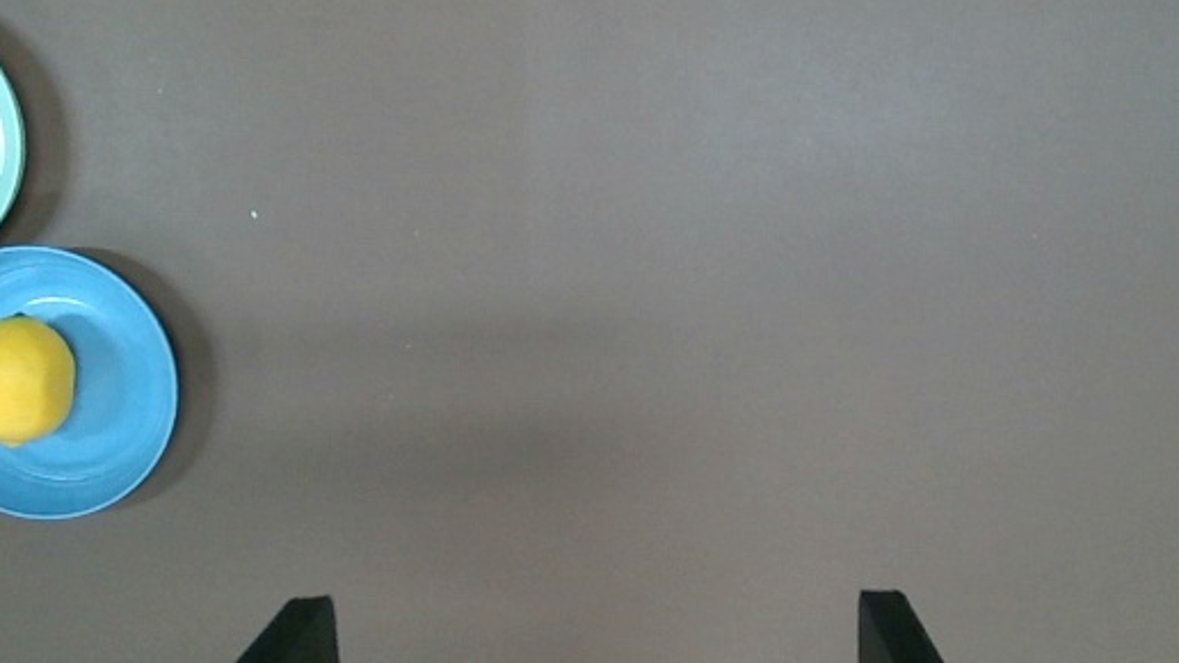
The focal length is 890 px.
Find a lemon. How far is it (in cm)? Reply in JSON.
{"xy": [19, 380], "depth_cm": 58.7}
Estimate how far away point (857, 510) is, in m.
0.655
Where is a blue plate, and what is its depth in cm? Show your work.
Location: (122, 421)
Opposite edges: (50, 248), (50, 517)
Size in pixels = 517 - 248 = 269 px
True size ≈ 19.8 cm
Distance from the camera = focal length × true size / size in pixels = 890 × 19.8 / 269 = 65.5 cm
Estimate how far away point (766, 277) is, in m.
0.636
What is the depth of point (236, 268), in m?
0.638
